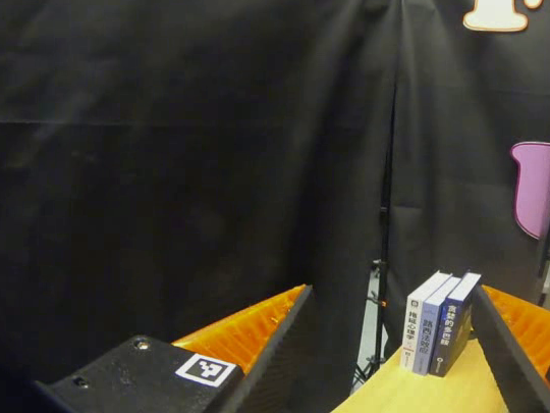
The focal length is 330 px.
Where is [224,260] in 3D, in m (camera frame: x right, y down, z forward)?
(-0.090, 0.105, 0.552)

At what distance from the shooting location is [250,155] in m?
0.533

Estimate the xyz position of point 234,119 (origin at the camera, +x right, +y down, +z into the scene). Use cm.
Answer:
(-6.8, -14.7, 49.4)

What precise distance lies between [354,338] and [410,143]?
673 mm

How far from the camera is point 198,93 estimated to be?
1.446ft

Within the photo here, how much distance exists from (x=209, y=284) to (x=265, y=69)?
0.411m

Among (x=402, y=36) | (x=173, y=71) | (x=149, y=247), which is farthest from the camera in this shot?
(x=402, y=36)

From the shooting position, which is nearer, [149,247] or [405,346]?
[149,247]

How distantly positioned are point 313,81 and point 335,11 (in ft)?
0.633

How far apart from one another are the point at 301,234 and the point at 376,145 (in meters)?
0.301

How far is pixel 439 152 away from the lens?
2.485ft

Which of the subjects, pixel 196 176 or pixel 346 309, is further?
pixel 346 309

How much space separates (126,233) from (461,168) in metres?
0.762

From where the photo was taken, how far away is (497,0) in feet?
1.683

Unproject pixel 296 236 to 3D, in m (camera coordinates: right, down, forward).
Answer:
(0.042, 0.068, 0.665)

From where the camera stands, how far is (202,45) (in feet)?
1.363

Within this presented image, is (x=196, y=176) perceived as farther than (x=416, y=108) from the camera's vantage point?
No

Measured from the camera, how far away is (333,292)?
2.647 ft

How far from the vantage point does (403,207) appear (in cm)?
80.8

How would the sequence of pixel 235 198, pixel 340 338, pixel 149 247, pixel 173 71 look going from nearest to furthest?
pixel 173 71 → pixel 149 247 → pixel 235 198 → pixel 340 338

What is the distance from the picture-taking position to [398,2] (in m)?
0.685

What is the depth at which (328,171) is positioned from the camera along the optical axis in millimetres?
687

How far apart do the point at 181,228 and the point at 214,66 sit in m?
0.271
